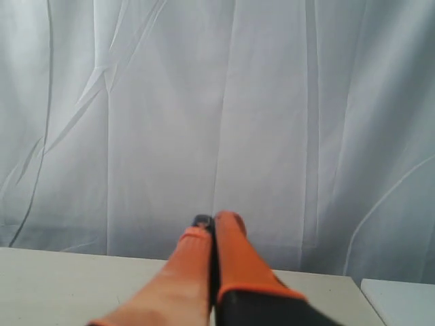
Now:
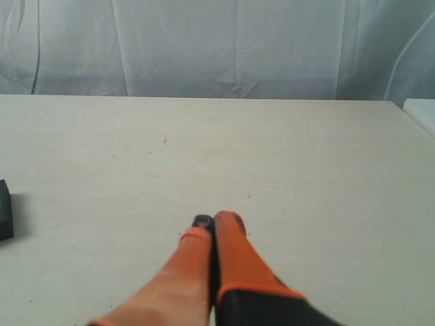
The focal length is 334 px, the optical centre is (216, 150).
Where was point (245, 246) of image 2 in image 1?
on the gripper
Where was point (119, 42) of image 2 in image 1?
[108, 201]
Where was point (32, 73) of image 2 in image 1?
[19, 221]
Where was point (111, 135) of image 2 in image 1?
[85, 307]
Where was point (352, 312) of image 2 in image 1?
out of view
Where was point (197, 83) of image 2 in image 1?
[174, 240]
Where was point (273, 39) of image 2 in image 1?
[245, 210]
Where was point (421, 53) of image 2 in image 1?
[373, 233]
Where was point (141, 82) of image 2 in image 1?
[122, 236]
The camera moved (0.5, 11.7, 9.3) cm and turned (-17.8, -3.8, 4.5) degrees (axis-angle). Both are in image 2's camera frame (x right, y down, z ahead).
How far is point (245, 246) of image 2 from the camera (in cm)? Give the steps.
In image 1: it moves with the camera, so can't triangulate
Estimated depth ≈ 9.3 cm
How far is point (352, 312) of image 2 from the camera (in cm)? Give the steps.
In image 1: out of view, so can't triangulate
Estimated depth ≈ 29.9 cm
